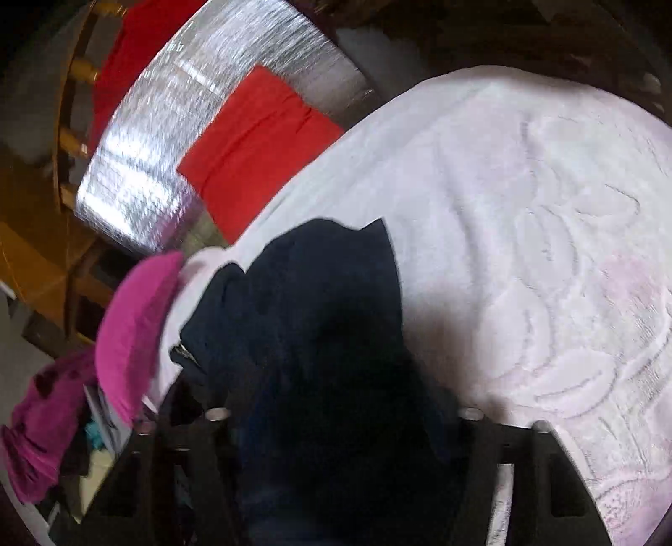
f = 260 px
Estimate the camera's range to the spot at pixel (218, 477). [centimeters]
5.0

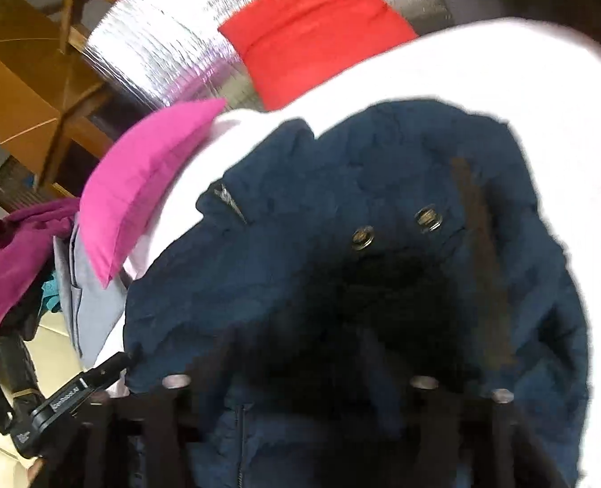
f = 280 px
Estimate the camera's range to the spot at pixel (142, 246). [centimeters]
51.7

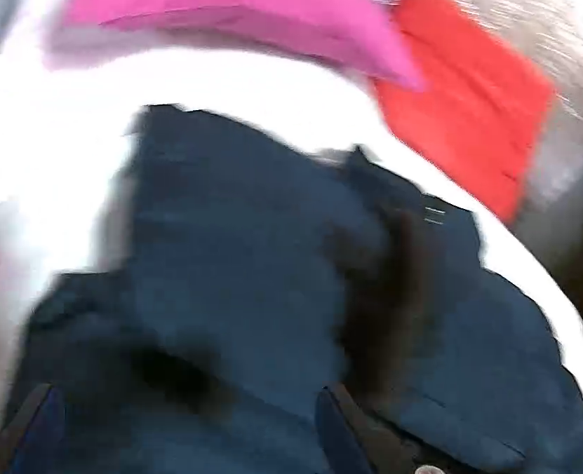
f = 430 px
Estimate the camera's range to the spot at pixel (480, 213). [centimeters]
67.5

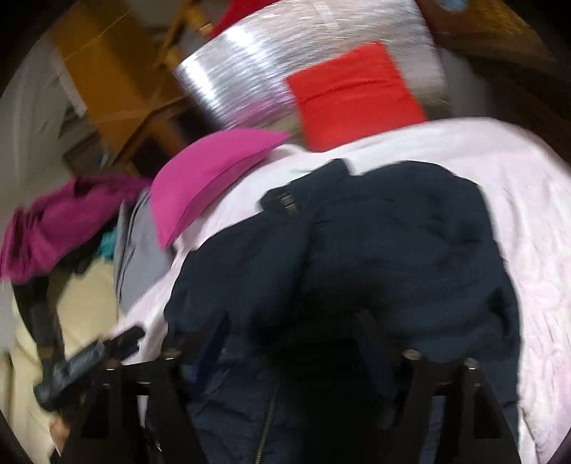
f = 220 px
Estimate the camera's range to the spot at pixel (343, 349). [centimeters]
17.5

